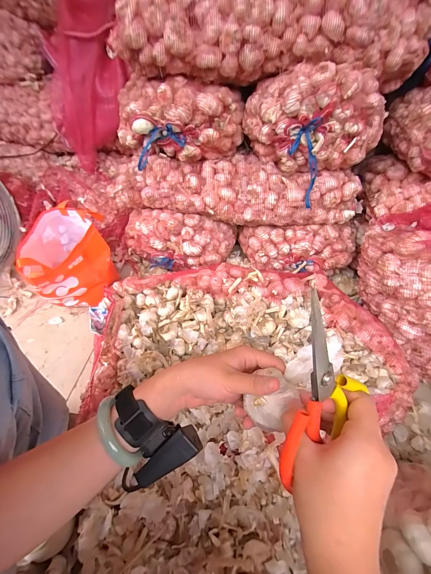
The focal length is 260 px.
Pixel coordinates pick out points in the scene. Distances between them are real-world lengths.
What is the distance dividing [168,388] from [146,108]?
0.734 metres

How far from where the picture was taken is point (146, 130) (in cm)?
69.1

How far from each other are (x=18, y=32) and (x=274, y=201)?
1087mm

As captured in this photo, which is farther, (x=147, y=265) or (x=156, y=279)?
(x=147, y=265)

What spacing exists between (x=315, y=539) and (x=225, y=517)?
40.1 centimetres

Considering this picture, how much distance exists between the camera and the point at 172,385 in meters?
0.273

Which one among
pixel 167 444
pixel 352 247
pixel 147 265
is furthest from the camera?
pixel 147 265

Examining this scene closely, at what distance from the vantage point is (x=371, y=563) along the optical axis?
0.155 m

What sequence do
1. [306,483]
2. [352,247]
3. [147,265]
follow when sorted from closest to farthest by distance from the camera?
[306,483] < [352,247] < [147,265]

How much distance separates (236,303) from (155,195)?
40.4 cm

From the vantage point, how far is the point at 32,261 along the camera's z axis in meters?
0.688

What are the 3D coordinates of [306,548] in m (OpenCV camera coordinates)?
(0.058, 0.168, 0.166)

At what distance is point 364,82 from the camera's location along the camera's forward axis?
23.51 inches

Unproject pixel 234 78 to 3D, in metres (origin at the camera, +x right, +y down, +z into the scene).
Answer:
(0.050, -0.532, 0.658)

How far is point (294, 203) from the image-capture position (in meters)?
0.733

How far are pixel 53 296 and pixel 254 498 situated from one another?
70.4cm

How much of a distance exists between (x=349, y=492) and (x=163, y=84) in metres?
0.853

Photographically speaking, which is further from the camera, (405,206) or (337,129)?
(405,206)

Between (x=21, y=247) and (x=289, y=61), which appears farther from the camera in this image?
(x=21, y=247)

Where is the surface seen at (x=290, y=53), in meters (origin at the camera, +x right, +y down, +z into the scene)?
(0.176, -0.552, 0.610)

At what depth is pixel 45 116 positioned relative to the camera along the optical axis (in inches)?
37.20

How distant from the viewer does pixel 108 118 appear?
858 mm

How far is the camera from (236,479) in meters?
0.490
